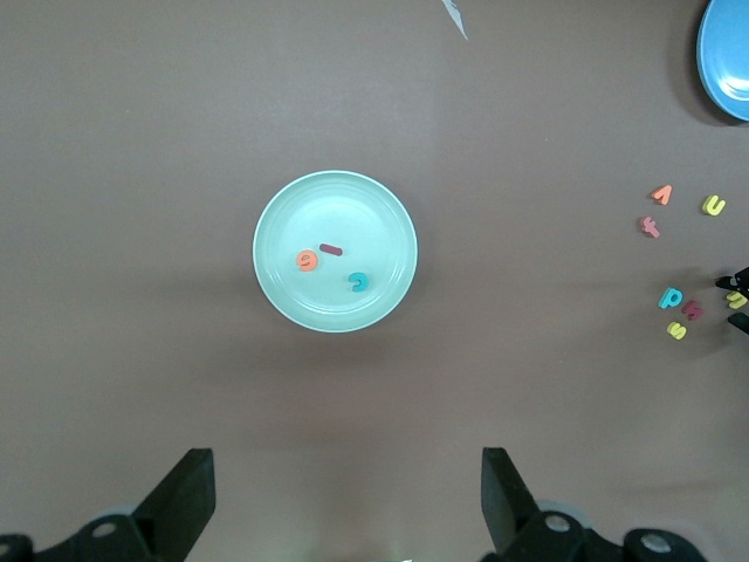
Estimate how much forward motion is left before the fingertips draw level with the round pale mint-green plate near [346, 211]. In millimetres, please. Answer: 405 mm.
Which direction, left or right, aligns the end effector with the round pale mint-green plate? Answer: Left.
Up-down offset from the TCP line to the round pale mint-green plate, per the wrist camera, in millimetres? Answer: 119 mm up.
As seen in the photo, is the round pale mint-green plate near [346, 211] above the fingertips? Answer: Yes.
